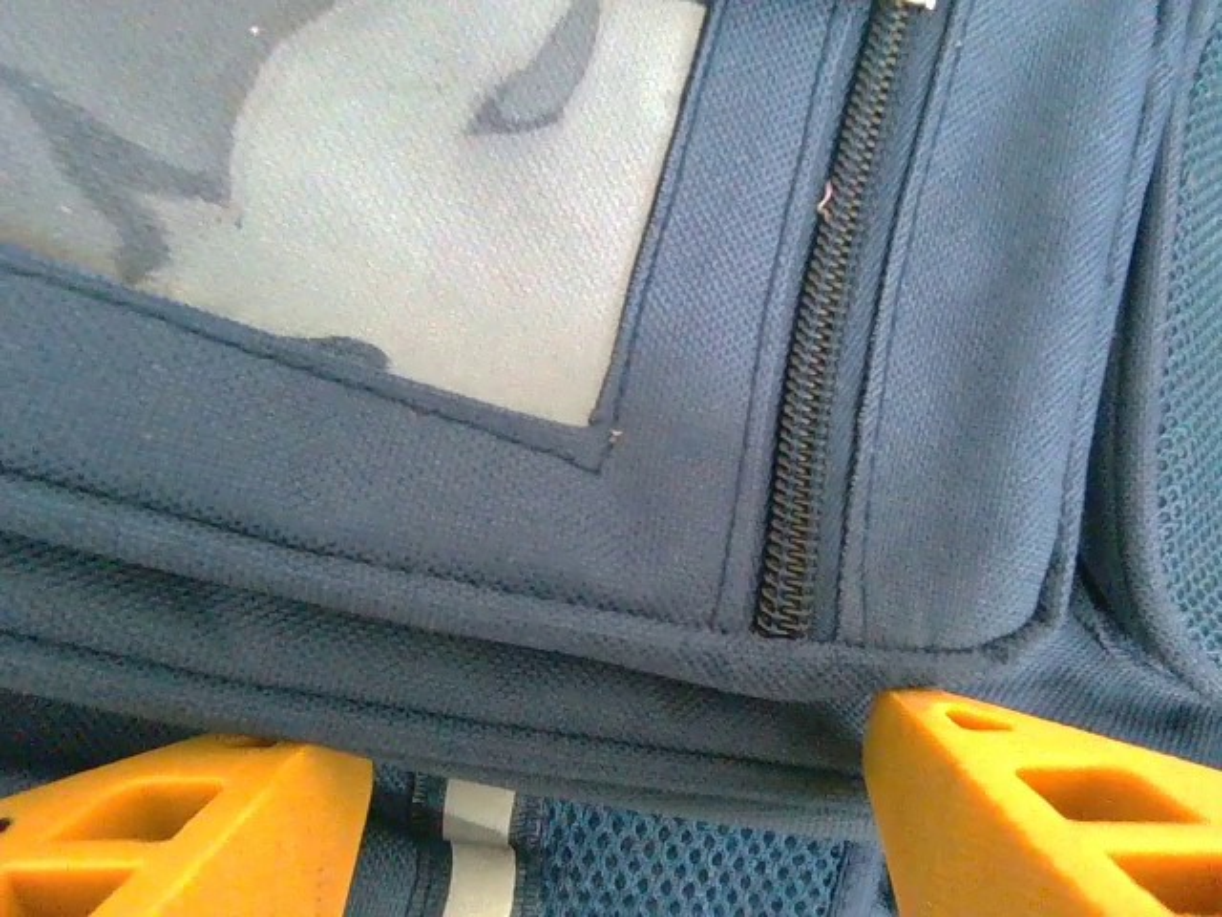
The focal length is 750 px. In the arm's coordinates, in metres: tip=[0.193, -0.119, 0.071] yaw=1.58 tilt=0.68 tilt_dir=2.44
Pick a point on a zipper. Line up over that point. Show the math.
Zipper: pixel (802, 440)
Spot straight below the gripper: (609, 725)
Offset right in the picture ≈ 0.018 m
Offset up in the picture ≈ 0.036 m
Picture right, in the arm's axes = (cos(yaw), sin(yaw)) = (cos(1.58), sin(1.58)) = (-0.009, 1.000)
Picture up, in the arm's axes = (-sin(yaw), cos(yaw)) = (-1.000, -0.009)
Move = offset right * picture right + offset up * picture up = 0.018 * (-0.009, 1.000) + 0.036 * (-1.000, -0.009) = (-0.036, 0.018) m
New position = tip + move = (0.193, -0.119) + (-0.036, 0.018) = (0.157, -0.101) m
Length of the move = sqrt((-0.036)^2 + 0.018^2) = 0.040 m
Lined up before the move (within 0.02 m)? 0.040 >= 0.02, so no
